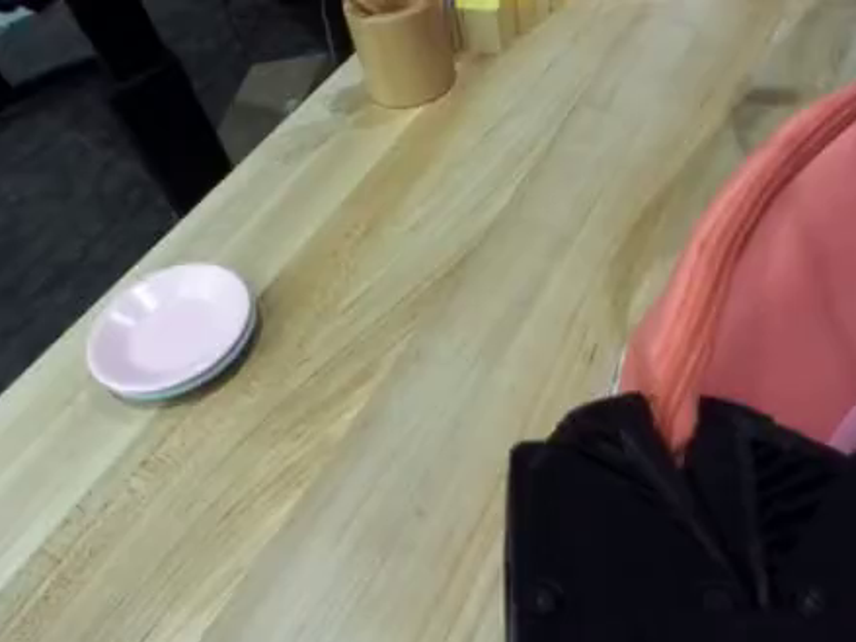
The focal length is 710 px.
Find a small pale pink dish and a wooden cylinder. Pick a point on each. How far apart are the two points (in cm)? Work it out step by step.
Small pale pink dish: at (170, 330), depth ≈ 34.8 cm
Wooden cylinder: at (400, 30), depth ≈ 41.4 cm
Difference in the image plane ≈ 20.6 cm
Depth difference = 41.4 - 34.8 = 6.6 cm
Distance = sqrt(difference in the image plane^2 + depth difference^2) = sqrt(20.6^2 + 6.6^2) = 21.6 cm
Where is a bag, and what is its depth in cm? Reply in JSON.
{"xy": [794, 321], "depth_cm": 21.9}
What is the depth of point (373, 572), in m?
0.265
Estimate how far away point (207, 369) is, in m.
0.322
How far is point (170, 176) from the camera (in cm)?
136.7
